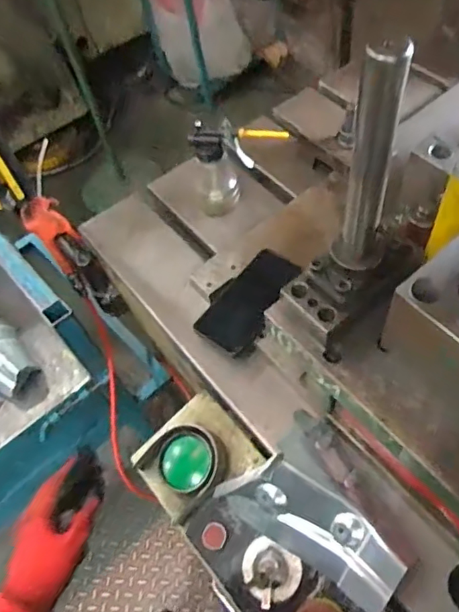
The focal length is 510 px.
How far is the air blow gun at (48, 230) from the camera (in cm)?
88.1
